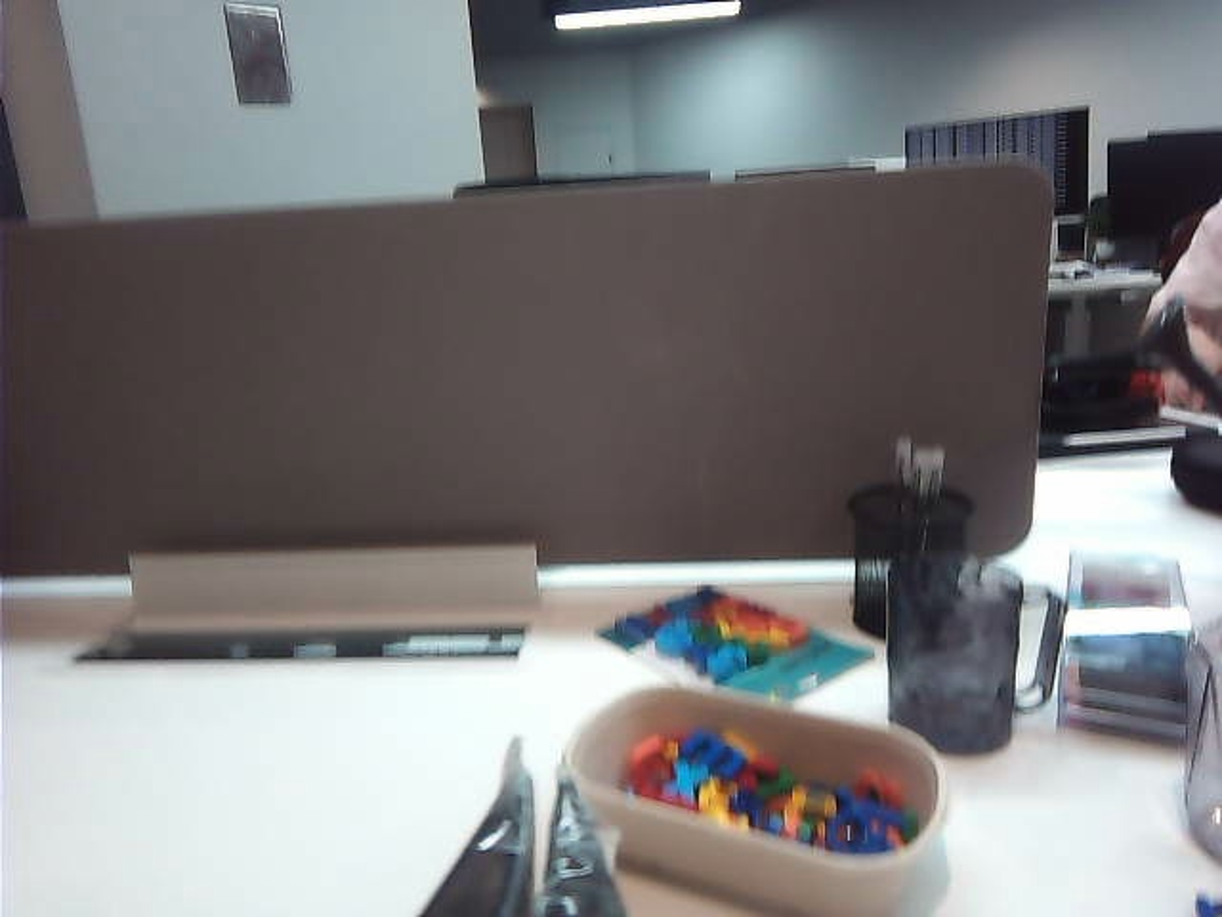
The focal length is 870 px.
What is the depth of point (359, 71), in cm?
222.0
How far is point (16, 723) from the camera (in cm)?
61.4
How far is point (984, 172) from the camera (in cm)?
66.2
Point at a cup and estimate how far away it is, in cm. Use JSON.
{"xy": [951, 602], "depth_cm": 49.7}
